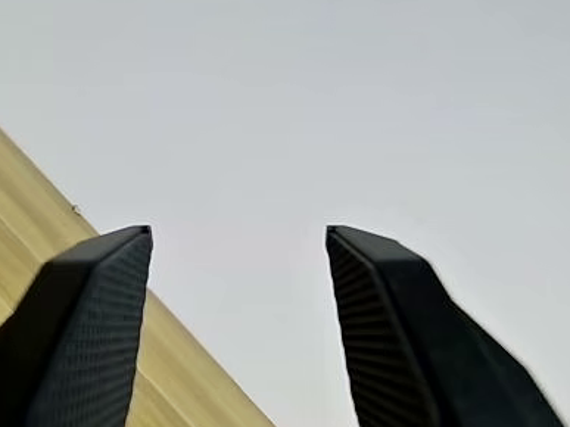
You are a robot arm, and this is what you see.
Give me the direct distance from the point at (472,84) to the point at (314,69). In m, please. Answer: 0.231 metres
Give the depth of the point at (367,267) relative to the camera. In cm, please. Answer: 7.5 centimetres
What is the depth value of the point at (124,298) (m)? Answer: 0.083 metres
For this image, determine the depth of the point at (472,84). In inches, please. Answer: 26.9 inches
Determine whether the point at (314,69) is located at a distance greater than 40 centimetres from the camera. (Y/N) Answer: Y
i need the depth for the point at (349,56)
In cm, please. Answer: 68.1 centimetres
